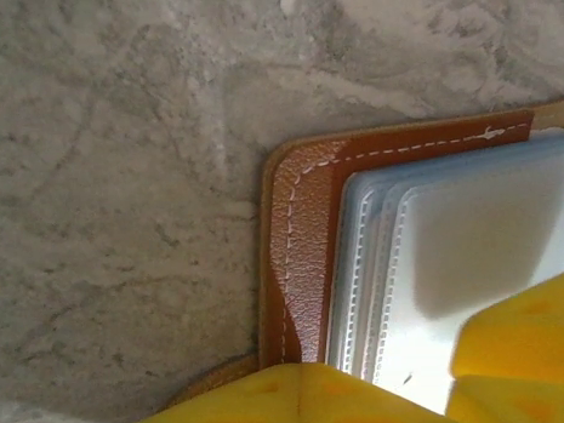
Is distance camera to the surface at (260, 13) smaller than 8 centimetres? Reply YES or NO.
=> YES
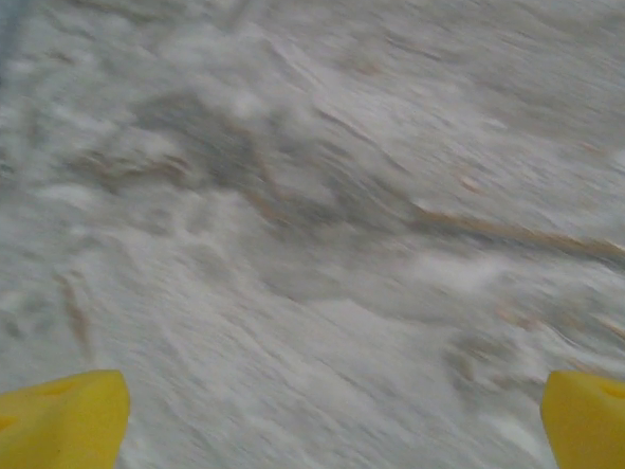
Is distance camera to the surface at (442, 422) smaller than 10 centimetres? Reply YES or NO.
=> NO
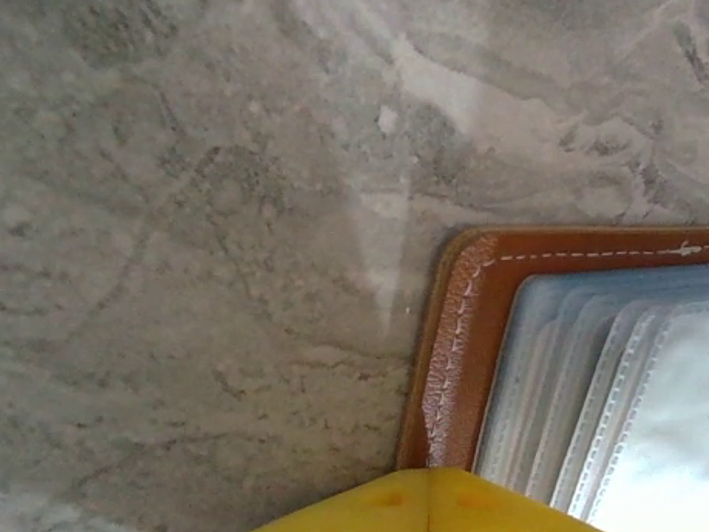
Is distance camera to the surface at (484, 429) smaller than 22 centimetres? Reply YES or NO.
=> YES
